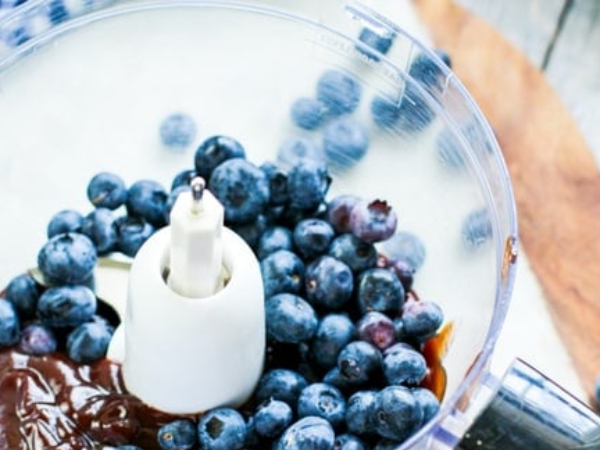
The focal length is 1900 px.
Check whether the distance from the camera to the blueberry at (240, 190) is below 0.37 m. No
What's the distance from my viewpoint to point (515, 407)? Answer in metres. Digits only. 0.414
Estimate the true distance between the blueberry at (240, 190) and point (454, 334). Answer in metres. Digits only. 0.067
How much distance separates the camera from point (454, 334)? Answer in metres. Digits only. 0.493
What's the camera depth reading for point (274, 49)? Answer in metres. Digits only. 0.532
